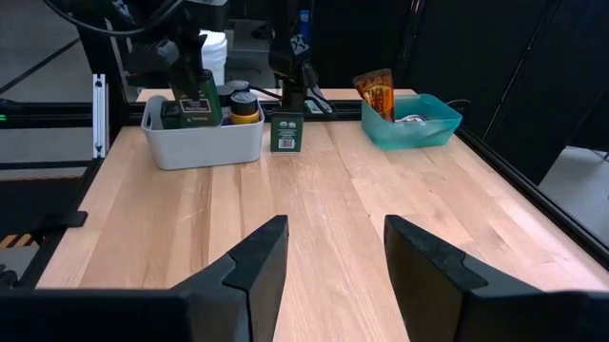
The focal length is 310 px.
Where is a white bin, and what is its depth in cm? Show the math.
Position in the image: (202, 146)
Opposite edges: (144, 130), (261, 145)
Apparent size = √((261 − 144)² + (145 − 130)²) = 118 px
Real size ≈ 18.3 cm
Distance = focal length × real size / apparent size = 310 × 18.3 / 118 = 48.1 cm
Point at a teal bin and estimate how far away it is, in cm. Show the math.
Position in the image: (394, 136)
Opposite edges: (361, 125), (461, 117)
Apparent size = √((461 − 361)² + (125 − 117)²) = 100 px
Real size ≈ 20.3 cm
Distance = focal length × real size / apparent size = 310 × 20.3 / 100 = 62.9 cm
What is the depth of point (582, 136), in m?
2.316
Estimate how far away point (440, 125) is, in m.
0.623
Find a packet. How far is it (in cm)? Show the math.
Position in the image: (373, 84)
Opposite edges: (363, 98), (393, 94)
Apparent size = √((393 − 363)² + (98 − 94)²) = 30 px
Real size ≈ 6.2 cm
Distance = focal length × real size / apparent size = 310 × 6.2 / 30 = 64.1 cm
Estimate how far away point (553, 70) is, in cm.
137.3
